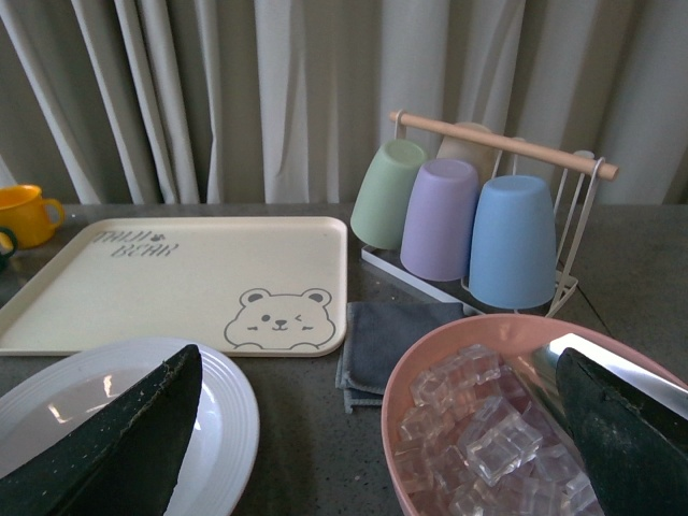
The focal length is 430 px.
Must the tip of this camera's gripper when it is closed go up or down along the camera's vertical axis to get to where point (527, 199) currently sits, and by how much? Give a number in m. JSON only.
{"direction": "up", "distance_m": 0.075}

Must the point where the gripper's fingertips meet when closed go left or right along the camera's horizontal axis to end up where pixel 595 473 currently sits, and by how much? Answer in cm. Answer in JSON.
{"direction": "right", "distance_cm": 4.3}

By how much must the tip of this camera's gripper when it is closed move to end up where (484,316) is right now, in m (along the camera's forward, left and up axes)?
(0.218, -0.096, -0.017)

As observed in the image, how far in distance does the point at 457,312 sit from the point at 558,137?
34.8cm

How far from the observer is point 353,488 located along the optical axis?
308mm

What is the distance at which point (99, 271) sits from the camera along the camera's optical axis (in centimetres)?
55.1

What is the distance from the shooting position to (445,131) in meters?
0.474

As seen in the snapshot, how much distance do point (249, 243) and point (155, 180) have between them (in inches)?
9.10

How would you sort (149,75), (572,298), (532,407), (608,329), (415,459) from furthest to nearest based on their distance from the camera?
(149,75)
(572,298)
(608,329)
(532,407)
(415,459)

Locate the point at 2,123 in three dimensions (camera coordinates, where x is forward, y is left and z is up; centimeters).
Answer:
(63.8, 51.3, 21.1)

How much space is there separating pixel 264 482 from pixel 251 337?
15.8cm

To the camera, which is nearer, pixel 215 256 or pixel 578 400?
pixel 578 400

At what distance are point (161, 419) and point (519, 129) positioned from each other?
0.661 m

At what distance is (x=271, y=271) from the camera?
54.0 cm

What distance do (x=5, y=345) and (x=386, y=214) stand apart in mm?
419

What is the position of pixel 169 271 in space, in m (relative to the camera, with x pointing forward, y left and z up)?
(0.546, 0.224, -0.011)

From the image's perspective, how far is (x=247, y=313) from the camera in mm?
472

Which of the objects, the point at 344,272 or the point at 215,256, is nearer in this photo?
the point at 344,272

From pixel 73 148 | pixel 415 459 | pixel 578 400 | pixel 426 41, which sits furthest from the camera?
pixel 73 148

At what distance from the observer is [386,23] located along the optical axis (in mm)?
552

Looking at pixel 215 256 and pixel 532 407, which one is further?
pixel 215 256

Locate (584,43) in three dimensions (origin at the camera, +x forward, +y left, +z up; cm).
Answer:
(54.3, -30.7, 28.1)

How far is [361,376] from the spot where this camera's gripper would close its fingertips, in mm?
292

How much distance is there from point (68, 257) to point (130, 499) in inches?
23.84

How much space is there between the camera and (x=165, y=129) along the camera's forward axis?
0.648 m

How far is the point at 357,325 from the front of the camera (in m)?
0.440

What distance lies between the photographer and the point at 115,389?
0.378 metres
